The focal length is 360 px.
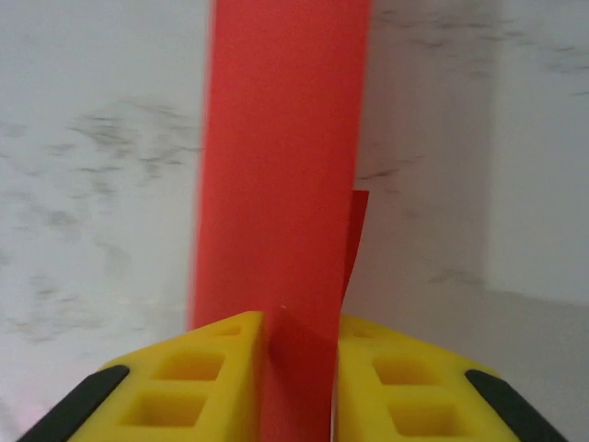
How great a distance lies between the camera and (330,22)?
9.6cm

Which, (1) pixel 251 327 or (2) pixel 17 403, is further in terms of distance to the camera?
(2) pixel 17 403

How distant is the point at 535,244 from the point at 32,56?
0.874 ft

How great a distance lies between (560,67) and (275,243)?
9.6cm

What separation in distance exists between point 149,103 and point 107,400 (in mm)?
147

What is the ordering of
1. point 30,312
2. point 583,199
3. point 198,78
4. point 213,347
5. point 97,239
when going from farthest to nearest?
1. point 30,312
2. point 97,239
3. point 198,78
4. point 583,199
5. point 213,347

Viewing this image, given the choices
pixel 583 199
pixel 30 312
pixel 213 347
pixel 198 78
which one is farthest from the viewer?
pixel 30 312

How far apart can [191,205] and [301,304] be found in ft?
0.282

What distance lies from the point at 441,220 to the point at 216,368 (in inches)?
3.26

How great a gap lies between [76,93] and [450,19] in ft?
0.603

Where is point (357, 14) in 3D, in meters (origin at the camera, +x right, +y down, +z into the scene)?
(0.016, -0.053, 0.092)

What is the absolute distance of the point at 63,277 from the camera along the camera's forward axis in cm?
19.5

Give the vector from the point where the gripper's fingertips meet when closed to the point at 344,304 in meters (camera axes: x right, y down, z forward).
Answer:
(0.017, 0.001, 0.034)

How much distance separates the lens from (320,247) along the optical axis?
0.091m

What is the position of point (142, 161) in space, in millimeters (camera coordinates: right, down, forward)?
(-72, -28, 171)

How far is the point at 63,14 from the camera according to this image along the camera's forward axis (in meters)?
0.197

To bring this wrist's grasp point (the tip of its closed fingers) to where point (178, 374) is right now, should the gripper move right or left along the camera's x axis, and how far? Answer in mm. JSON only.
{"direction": "left", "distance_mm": 23}

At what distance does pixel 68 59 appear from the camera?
19.5 centimetres

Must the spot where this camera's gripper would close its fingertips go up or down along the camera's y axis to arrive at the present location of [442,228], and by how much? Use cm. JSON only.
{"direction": "up", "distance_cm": 2.7}

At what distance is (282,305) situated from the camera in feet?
0.313

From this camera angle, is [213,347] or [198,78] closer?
[213,347]

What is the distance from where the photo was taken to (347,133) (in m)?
0.090

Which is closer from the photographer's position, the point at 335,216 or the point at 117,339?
the point at 335,216

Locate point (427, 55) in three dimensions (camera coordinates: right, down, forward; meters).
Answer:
(0.044, -0.054, 0.118)

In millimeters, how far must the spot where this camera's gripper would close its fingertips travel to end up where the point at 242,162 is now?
55

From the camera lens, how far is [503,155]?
109 millimetres

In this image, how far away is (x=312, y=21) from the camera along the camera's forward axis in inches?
3.92
